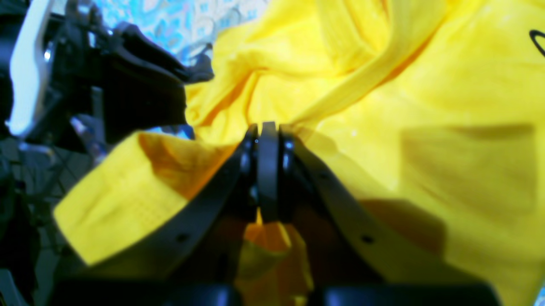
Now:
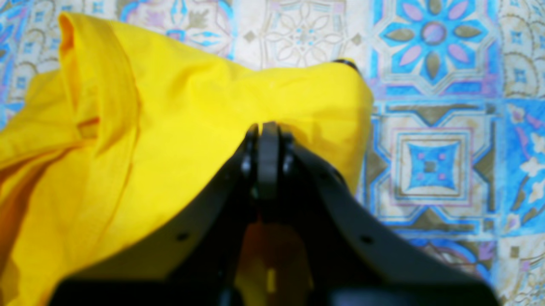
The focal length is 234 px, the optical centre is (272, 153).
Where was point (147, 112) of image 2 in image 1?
[310, 35]
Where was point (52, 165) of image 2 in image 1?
[237, 98]
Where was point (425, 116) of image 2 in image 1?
out of view
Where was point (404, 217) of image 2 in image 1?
out of view
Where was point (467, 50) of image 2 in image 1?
out of view
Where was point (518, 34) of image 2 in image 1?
out of view
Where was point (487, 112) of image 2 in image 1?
out of view
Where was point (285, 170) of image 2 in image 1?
moved
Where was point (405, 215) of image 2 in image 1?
out of view
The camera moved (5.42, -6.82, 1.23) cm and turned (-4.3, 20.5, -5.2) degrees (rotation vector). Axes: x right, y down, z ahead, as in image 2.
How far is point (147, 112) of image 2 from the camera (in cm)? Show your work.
Same point in image 1: (310, 35)
Lens distortion: small
Corrected for the turn = (310, 35) rotated by (4.3, -20.5, 5.2) degrees = (237, 12)
Disparity in y = 12 − 112 = -100 px
Pixels from centre = 12 − 153 = -141 px
Depth = (focal length × move down − pixels from centre × move ahead) ÷ disparity = (234 × (-6.82) − (-141) × 1.23) ÷ (-100) = (-1595.88 − (-173.43)) ÷ (-100) = -1422.45 ÷ (-100) = 14.2 cm
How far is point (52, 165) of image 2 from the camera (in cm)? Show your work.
Same point in image 1: (237, 98)
Lens distortion: small
Corrected for the turn = (237, 98) rotated by (4.3, -20.5, 5.2) degrees = (148, 63)
Disparity in y = 63 − 165 = -102 px
Pixels from centre = 63 − 153 = -90 px
Depth = (focal length × move down − pixels from centre × move ahead) ÷ disparity = (234 × (-6.82) − (-90) × 1.23) ÷ (-102) = (-1595.88 − (-110.7)) ÷ (-102) = -1485.18 ÷ (-102) = 14.6 cm
